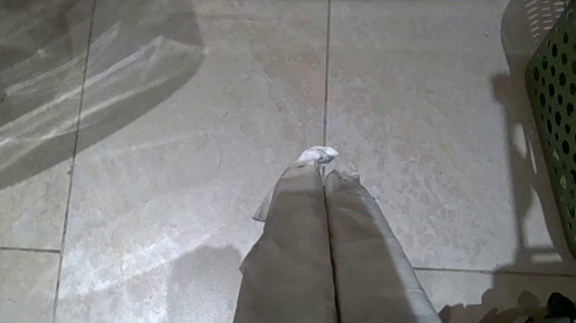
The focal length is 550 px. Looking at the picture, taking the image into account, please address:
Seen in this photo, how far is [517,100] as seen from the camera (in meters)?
0.75

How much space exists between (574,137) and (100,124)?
0.59 meters

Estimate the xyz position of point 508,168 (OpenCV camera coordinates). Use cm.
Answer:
(29.1, 1.0, 72.7)

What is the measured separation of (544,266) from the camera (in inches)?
27.24

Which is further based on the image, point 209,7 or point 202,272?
point 209,7

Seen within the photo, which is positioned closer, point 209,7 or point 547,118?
point 547,118

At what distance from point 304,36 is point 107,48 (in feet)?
0.91

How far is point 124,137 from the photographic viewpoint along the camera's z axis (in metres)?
0.73

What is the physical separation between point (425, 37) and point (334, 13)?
13.1 cm

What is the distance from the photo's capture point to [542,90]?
0.70 m

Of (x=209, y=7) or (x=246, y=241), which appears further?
(x=209, y=7)

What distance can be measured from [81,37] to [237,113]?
24.9 cm

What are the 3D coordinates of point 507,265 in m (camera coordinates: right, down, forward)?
(0.279, 0.134, 0.693)

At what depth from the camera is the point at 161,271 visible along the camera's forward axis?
2.255 ft

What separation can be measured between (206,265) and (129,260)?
0.10m

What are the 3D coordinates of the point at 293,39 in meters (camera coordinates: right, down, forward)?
(0.008, -0.169, 0.777)

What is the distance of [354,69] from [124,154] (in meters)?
0.33

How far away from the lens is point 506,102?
2.469 feet

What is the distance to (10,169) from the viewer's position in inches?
28.32

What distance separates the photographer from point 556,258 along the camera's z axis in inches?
27.34

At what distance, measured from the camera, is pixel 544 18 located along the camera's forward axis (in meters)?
0.79
